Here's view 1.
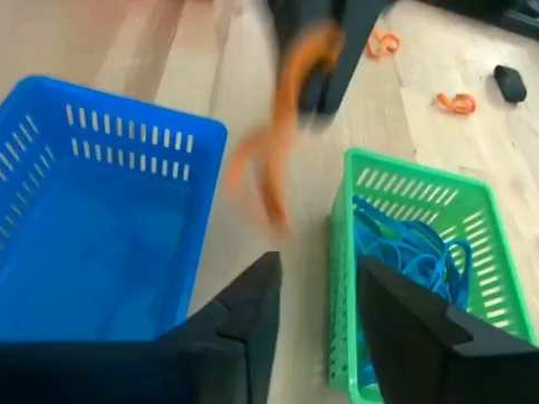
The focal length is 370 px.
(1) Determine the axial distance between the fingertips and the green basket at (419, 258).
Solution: 106 millimetres
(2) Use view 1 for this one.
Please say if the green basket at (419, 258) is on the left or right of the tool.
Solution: Right
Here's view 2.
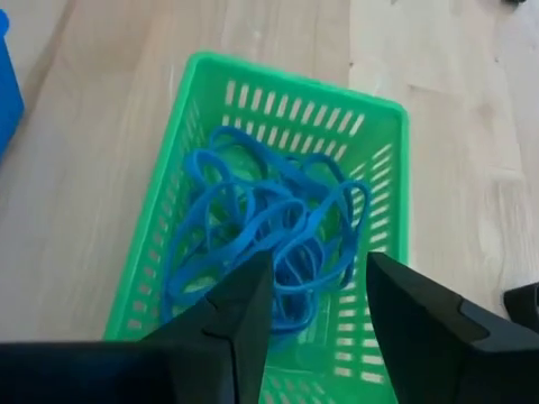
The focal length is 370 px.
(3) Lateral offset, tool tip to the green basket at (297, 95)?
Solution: Left by 5 millimetres
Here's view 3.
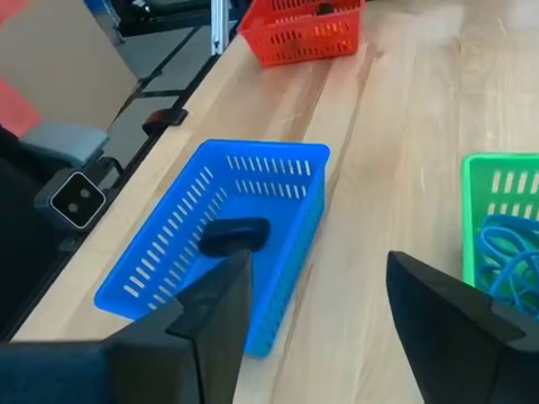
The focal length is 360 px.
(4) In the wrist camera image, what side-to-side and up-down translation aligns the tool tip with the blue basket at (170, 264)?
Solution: Left by 98 millimetres, then down by 84 millimetres
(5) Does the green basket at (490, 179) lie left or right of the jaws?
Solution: Right
